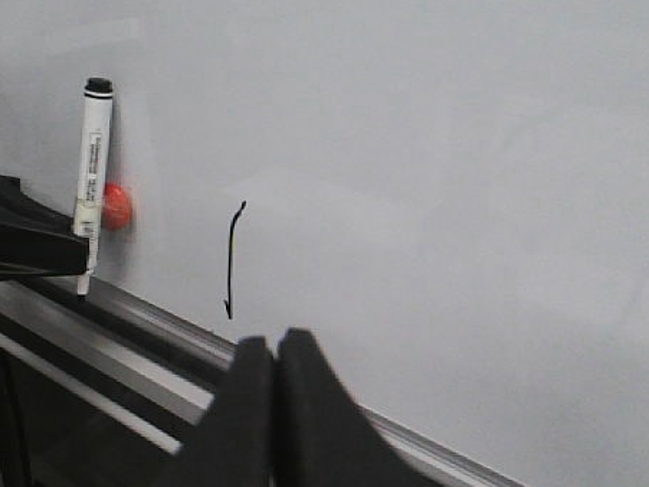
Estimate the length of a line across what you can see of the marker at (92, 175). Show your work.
Real span ≈ 13.2 cm
Edge pixels: (83, 297), (100, 78)
Span in the image = √((100 - 83)² + (297 - 78)²) = 220 px
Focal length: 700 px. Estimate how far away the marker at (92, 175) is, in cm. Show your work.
Distance from the camera = focal length × real span / span in the image = 700 × 13.2 / 220 = 42.0 cm
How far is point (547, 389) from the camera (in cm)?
28.9
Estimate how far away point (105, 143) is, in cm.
39.4
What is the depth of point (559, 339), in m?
0.278
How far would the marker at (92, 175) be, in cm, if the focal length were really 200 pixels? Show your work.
Distance from the camera = focal length × real span / span in the image = 200 × 13.2 / 220 = 12.0 cm
